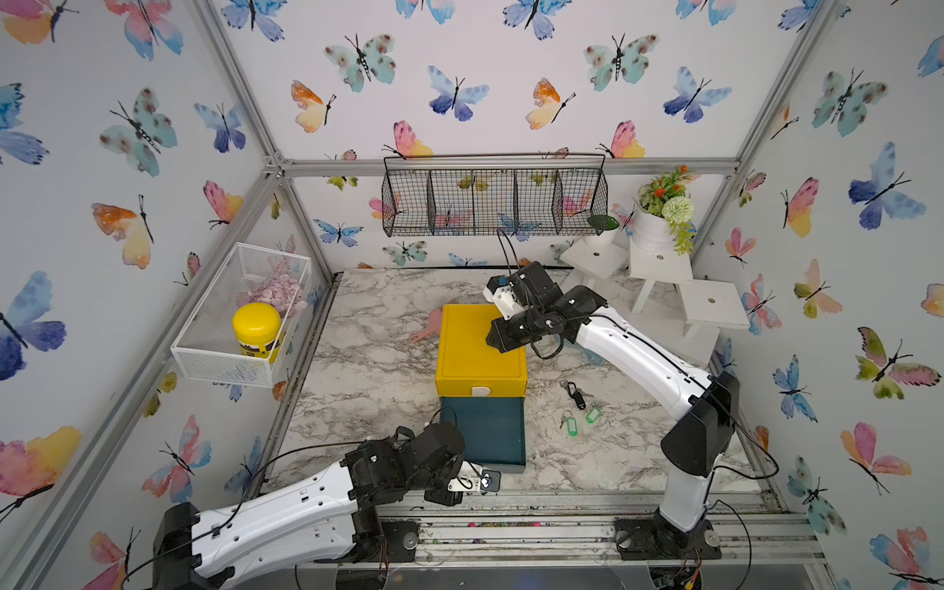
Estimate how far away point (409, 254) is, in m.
1.234
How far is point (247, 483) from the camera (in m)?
0.860
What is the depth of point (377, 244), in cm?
119.2
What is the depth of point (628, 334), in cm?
52.9
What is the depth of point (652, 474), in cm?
84.3
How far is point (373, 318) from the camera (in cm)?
112.9
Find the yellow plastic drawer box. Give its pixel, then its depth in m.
(471, 366), 0.763 m
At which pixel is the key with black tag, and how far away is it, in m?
(578, 396), 0.959 m
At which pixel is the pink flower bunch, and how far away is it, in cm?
(283, 292), 70.4 cm
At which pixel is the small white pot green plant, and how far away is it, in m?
(602, 227), 1.036 m
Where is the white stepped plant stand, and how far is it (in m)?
(648, 267), 0.940 m
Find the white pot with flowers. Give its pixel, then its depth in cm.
(663, 220), 86.6 cm
